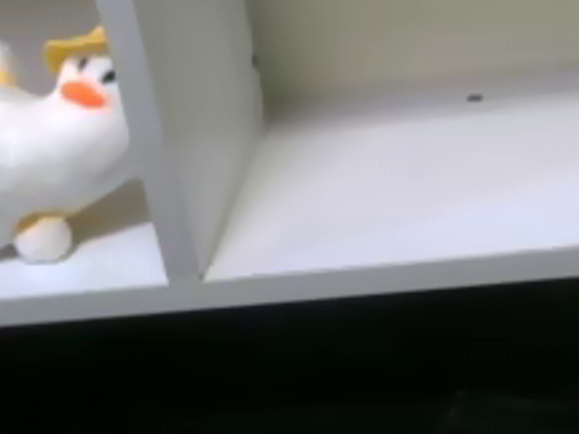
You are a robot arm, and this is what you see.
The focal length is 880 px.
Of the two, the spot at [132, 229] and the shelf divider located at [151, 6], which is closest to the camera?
The shelf divider located at [151, 6].
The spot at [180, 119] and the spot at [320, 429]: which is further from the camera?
I think the spot at [320, 429].
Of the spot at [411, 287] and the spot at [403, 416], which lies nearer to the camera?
The spot at [411, 287].
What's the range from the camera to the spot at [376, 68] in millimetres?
It's 458 millimeters away.
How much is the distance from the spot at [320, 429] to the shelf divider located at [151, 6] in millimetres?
Somewhere around 188 millimeters.
